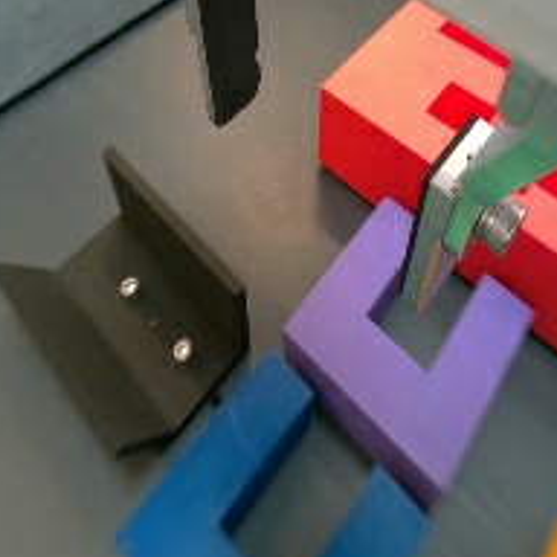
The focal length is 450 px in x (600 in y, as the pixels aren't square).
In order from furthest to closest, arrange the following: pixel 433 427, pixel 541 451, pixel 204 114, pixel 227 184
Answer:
pixel 204 114
pixel 227 184
pixel 541 451
pixel 433 427

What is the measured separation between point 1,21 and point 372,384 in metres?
0.363

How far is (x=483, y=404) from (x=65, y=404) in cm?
22.5

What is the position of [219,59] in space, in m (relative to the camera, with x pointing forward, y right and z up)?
(0.164, -0.021, 0.060)

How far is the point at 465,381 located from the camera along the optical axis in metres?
0.227

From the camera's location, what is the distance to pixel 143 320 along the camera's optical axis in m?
0.274

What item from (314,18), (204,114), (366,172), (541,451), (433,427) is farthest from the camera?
(314,18)

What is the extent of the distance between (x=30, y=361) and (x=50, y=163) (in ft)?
0.423

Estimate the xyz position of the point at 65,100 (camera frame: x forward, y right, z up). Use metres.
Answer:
(0.380, -0.178, 0.112)

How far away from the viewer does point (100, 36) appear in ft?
1.333

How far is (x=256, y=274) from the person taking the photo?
0.297m

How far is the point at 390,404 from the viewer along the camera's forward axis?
22.2 centimetres

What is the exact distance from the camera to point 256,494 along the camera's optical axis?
0.744ft

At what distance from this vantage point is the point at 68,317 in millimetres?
261

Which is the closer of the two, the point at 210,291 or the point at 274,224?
the point at 210,291

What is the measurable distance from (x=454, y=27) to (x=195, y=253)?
254 mm

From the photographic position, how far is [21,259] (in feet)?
1.000

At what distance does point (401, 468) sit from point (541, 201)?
138mm

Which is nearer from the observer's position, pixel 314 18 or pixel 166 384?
pixel 166 384

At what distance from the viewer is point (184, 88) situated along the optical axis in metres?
0.386

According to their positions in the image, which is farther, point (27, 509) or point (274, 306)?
point (274, 306)

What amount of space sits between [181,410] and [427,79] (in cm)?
22.4

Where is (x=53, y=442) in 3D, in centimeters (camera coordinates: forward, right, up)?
(24.8, -12.2, -6.7)
